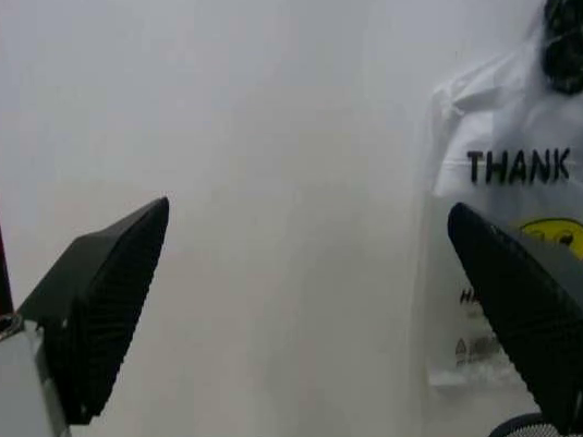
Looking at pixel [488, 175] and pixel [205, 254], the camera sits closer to pixel [488, 175].
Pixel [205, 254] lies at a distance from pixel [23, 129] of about 30.8cm.
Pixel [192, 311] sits 55.1cm from the camera.
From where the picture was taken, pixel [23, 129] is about 51.5cm away.
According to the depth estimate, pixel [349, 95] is 48.2cm from the camera.
